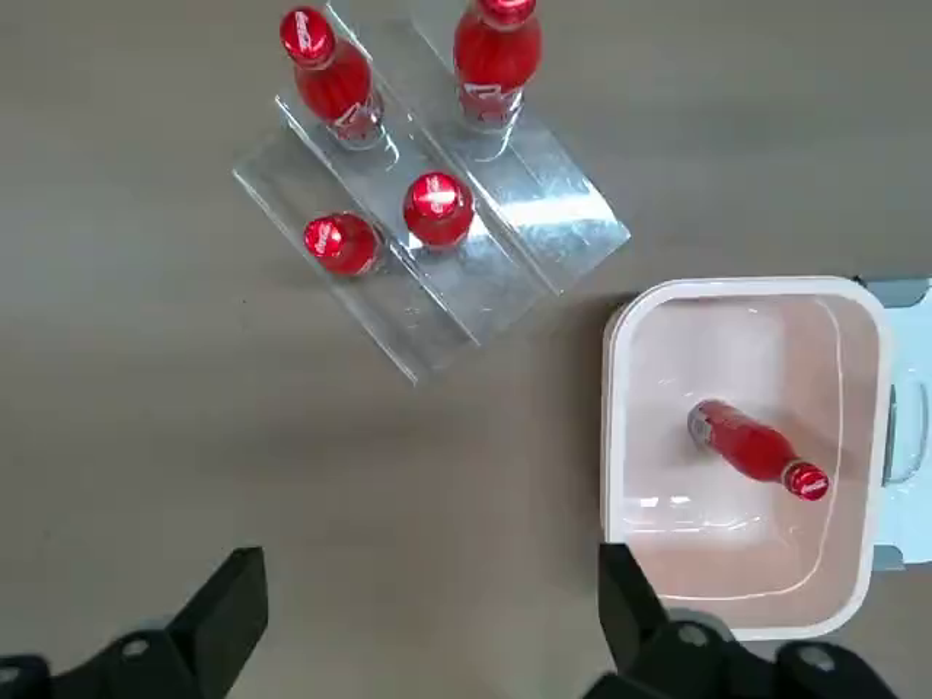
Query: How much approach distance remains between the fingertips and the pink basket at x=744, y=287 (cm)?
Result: ~32.0 cm.
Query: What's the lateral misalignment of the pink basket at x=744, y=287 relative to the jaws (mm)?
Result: Right: 236 mm.
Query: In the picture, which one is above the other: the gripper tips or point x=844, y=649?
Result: The gripper tips.
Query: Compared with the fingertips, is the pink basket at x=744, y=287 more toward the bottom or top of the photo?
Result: Top.
